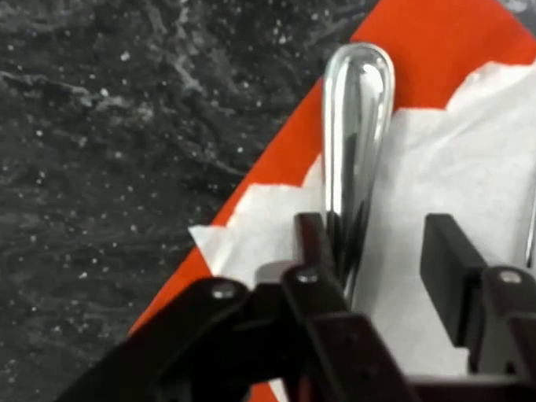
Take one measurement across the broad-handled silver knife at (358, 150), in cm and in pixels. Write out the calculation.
Physical size ≈ 6.6 cm
Endpoints: (358, 42), (358, 263)
Apparent size = 263 − 42 = 221 px
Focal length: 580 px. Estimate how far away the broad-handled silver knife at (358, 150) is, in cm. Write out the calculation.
Distance from the camera = focal length × physical size ÷ apparent size = 580 × 6.6 ÷ 221 = 17.3 cm
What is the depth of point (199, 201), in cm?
17.3
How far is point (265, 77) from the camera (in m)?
0.175
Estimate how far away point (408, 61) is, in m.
0.178
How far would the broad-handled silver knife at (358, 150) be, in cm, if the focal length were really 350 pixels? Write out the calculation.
Distance from the camera = focal length × physical size ÷ apparent size = 350 × 6.6 ÷ 221 = 10.5 cm
